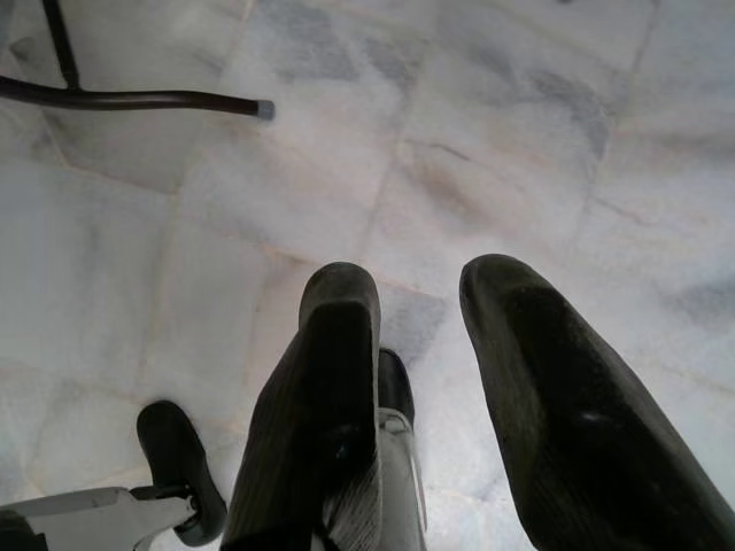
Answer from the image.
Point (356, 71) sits 66.9 centimeters from the camera.
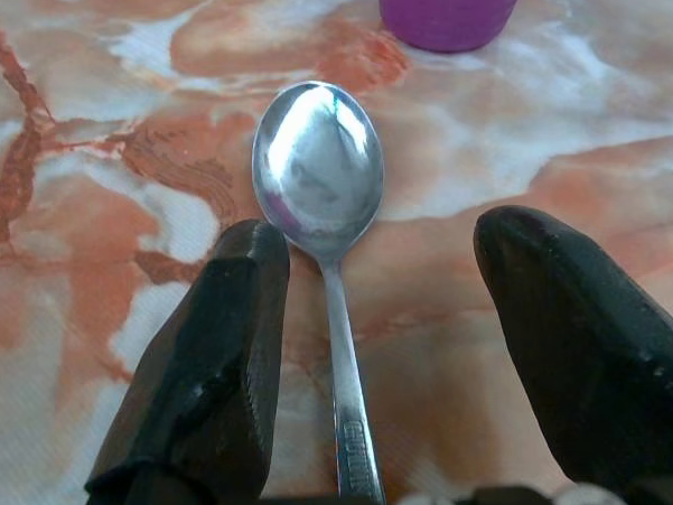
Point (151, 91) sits 18.2 centimeters from the camera.
